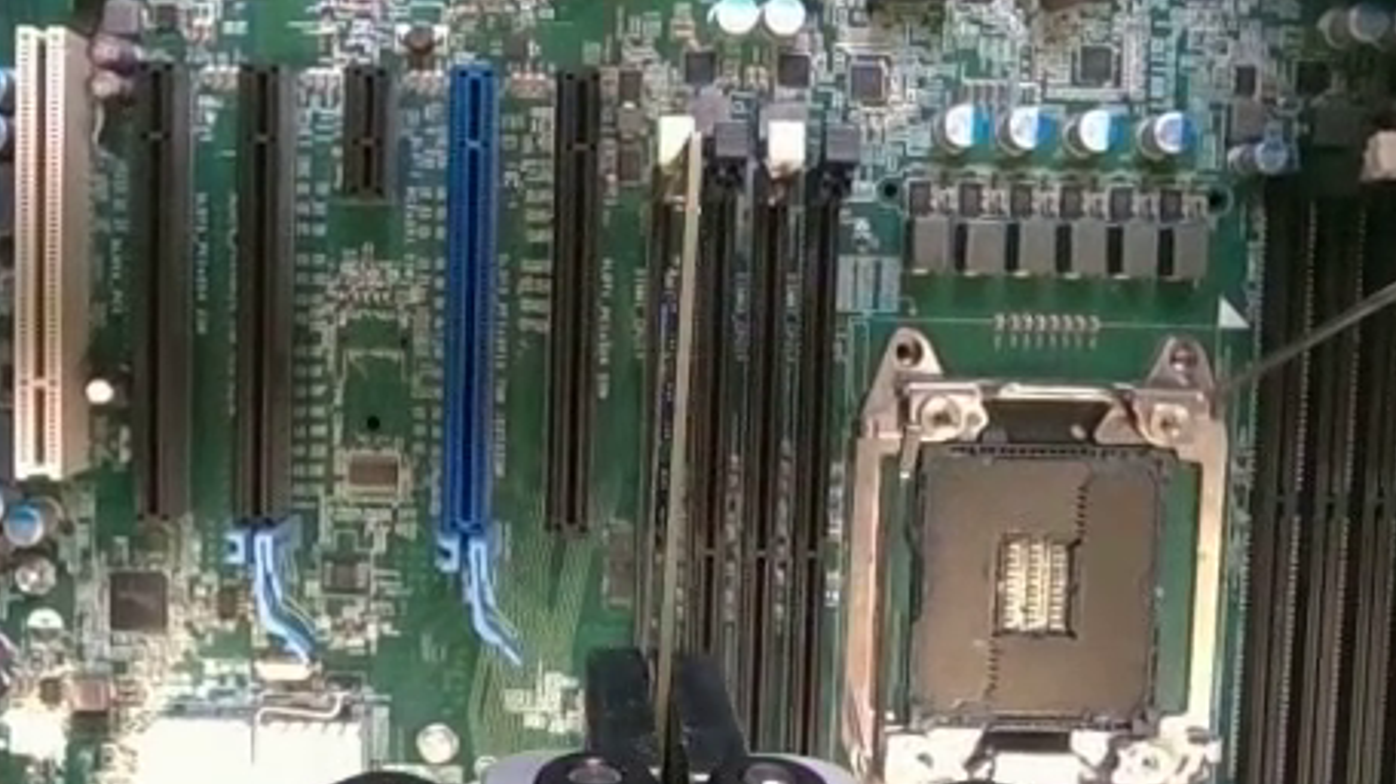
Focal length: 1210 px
**Would you mind estimating how wide the square processor socket at pixel (1039, 537) is? Answer in inches. Tell me briefly.**
Around 1.9 inches across.

**what is distance of the square processor socket at pixel (1039, 537) to the camera
Answer in inches. Tell me briefly.**
Somewhere near 9.5 inches.

**From the motherboard at pixel (448, 280), how far is the square processor socket at pixel (1039, 537)? Answer in inches. Tell me briefly.**
Just about 5.1 inches.

**Depth reading at the motherboard? Answer in inches. Answer in a sentence.**
Its depth is about 9.3 inches.

